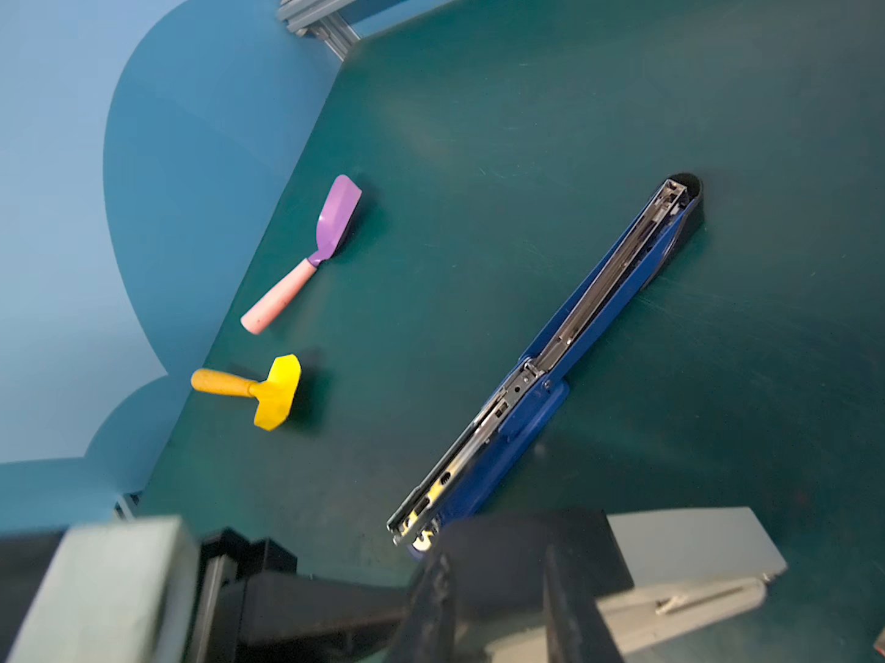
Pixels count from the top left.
The left/right displacement of the grey stapler at (694,557) relative to the tool tip is 7.3 cm to the right.
Projected onto the approach axis, the distance from the fingertips to the grey stapler at (694,557) comes to 3.5 cm.
